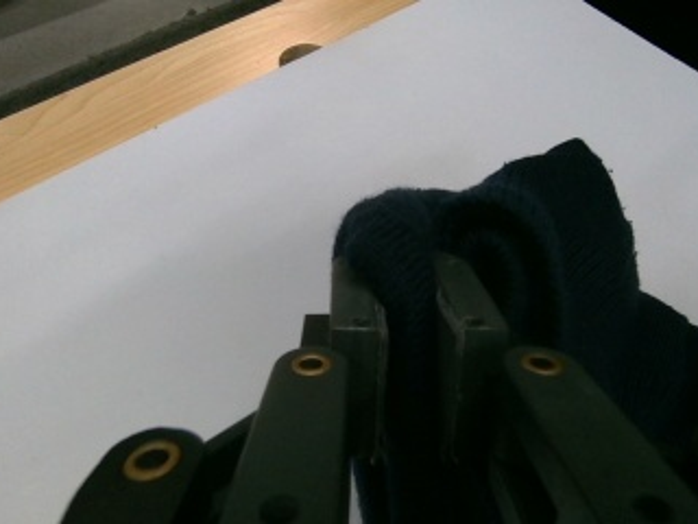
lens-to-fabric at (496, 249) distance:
11.9 centimetres
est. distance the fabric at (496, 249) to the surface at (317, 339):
5.6 centimetres
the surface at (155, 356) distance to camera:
25.2 centimetres
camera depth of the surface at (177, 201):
30.2 centimetres
